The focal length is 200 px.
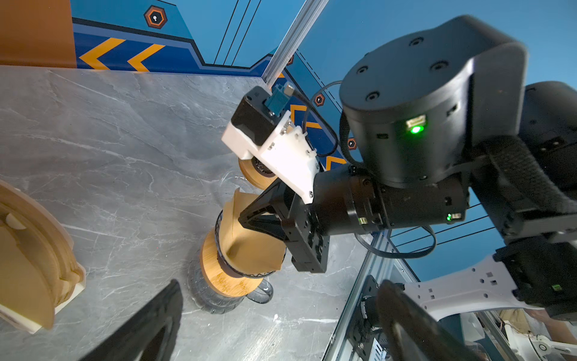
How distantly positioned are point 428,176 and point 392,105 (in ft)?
0.165

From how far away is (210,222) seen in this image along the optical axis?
402mm

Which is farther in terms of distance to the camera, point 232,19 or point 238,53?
point 238,53

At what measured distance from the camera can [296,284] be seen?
1.472 feet

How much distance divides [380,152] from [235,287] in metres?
0.239

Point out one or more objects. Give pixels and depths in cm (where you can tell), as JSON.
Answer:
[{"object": "wooden collar", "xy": [218, 274], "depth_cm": 25.6}, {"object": "glass carafe", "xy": [215, 301]}]

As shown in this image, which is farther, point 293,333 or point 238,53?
point 238,53

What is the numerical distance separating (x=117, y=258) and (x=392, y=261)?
781 millimetres

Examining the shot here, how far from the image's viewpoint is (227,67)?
2.238 feet

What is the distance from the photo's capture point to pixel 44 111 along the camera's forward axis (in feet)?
1.075

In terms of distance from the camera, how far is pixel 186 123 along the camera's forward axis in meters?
0.482

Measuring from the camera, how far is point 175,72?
1.865 ft

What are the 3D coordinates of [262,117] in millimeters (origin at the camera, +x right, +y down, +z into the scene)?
(-13, -41, 148)

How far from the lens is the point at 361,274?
1.936 feet

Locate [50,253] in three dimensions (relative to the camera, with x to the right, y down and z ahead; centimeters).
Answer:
(-24.9, 7.8, 21.8)

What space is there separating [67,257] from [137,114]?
0.286 meters

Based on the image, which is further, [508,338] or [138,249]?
[508,338]

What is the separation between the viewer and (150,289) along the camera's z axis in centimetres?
30.0
